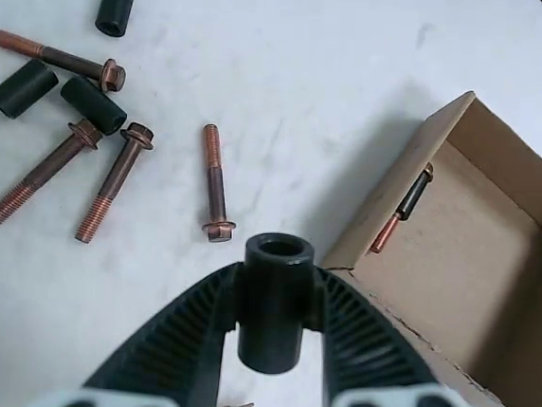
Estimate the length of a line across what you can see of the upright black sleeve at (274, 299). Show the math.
Actual size ≈ 4.1 cm
Endpoints: (266, 373), (283, 233)
Size in the image = √((283 − 266)² + (373 − 233)²) = 141 px
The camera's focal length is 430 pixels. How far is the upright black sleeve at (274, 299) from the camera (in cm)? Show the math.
Distance from the camera = focal length × actual size / size in the image = 430 × 4.1 / 141 = 12.5 cm
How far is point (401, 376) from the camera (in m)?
0.085
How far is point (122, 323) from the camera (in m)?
0.245
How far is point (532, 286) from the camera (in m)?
0.327
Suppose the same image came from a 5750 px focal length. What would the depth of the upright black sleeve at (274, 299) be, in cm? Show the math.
Distance from the camera = focal length × actual size / size in the image = 5750 × 4.1 / 141 = 167.2 cm
